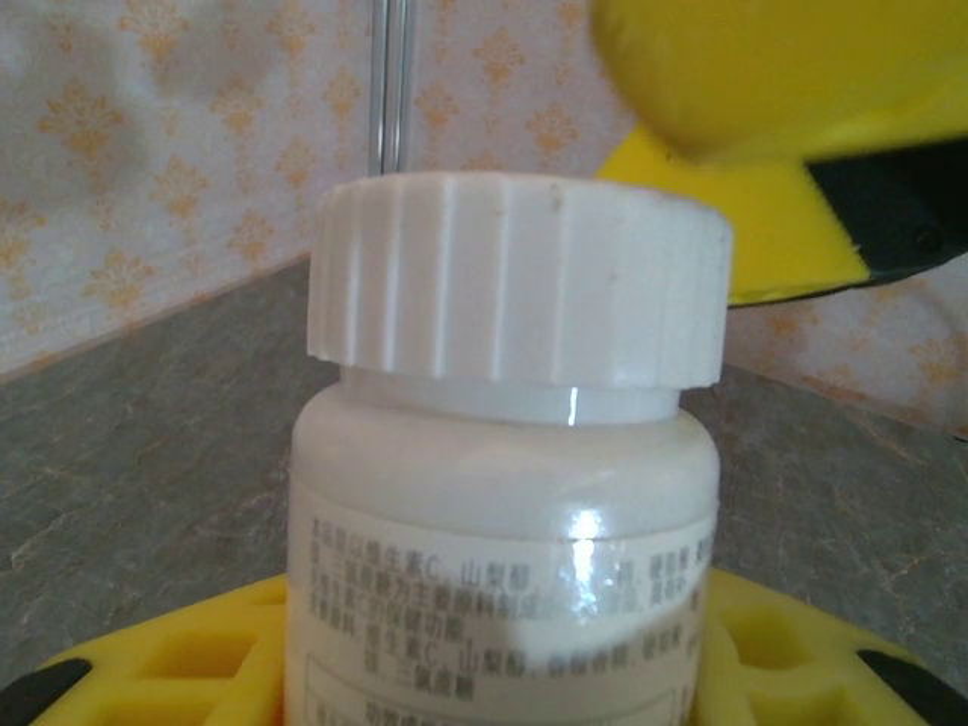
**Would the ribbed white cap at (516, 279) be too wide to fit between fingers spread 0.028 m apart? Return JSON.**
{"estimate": false}

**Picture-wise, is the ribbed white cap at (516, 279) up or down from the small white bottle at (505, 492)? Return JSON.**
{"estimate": "up"}

